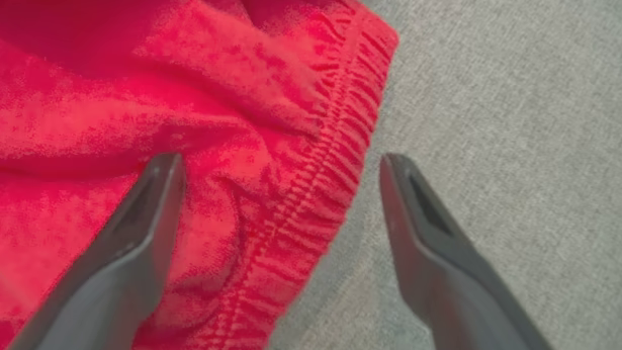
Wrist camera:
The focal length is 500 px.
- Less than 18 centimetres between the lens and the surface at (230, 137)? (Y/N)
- Y.
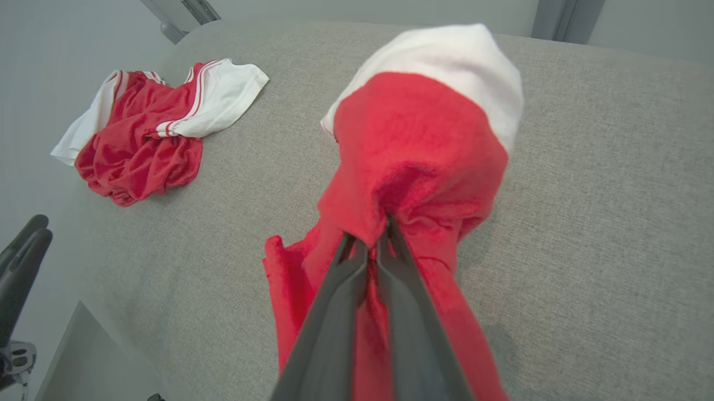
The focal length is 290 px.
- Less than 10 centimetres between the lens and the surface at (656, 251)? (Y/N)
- N.
